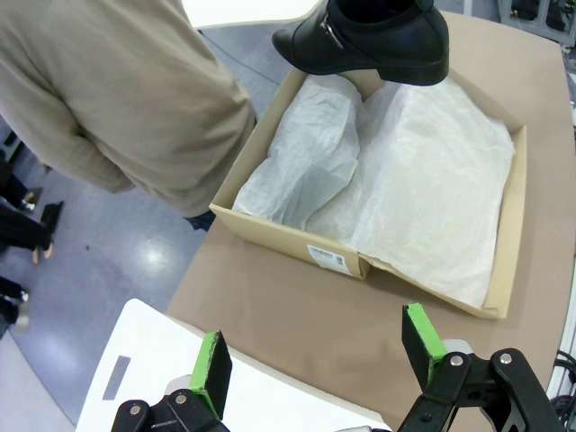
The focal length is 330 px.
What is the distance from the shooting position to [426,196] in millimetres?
391

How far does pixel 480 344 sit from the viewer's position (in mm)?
372

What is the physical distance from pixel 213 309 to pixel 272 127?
12.20 inches

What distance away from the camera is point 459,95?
444 mm

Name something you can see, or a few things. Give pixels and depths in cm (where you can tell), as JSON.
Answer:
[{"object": "shoe", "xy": [369, 40], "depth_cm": 29.3}, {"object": "box", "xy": [297, 247]}]

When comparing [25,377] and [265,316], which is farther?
[25,377]

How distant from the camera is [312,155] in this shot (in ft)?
1.51

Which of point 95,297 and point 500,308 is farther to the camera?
point 95,297

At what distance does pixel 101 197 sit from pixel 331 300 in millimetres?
2191

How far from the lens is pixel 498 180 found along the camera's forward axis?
437 millimetres

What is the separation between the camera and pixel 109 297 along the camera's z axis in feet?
5.62

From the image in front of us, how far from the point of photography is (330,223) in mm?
506

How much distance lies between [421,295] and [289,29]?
0.42 m

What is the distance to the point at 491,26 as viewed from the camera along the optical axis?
612mm

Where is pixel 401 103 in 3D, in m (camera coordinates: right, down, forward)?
(0.161, -0.165, 0.423)

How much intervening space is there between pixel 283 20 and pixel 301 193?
2.119 feet

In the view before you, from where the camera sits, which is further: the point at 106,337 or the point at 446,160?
the point at 106,337

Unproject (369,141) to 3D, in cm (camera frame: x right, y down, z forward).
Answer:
(12.1, -11.8, 46.6)
